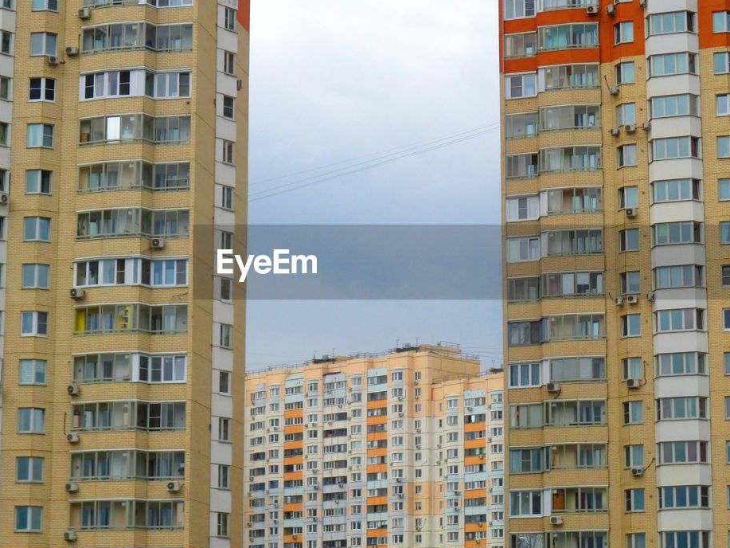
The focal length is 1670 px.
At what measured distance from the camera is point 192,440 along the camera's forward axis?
79.5 m

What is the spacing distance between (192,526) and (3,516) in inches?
356

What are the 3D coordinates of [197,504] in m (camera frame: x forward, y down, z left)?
(79.24, 10.93, 7.97)

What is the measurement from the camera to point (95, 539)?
78.3 metres

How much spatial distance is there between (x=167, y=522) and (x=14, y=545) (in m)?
7.29

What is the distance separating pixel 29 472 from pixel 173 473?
703 centimetres

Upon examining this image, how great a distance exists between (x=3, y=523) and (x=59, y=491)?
2.99 meters

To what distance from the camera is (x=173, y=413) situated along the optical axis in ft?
262

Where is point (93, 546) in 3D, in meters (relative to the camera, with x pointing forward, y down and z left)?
(78.27, 12.75, 12.73)

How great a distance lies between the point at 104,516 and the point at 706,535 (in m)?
28.6

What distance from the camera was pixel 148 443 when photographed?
3130 inches

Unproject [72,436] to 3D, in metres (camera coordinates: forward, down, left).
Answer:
(79.84, 7.75, 13.98)

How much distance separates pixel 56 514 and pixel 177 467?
243 inches

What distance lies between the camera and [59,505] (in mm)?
79419

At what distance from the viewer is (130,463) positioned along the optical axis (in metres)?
78.9

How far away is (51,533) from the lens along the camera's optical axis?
79.1 m

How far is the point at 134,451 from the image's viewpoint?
7882 centimetres

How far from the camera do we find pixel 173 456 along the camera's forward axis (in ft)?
260
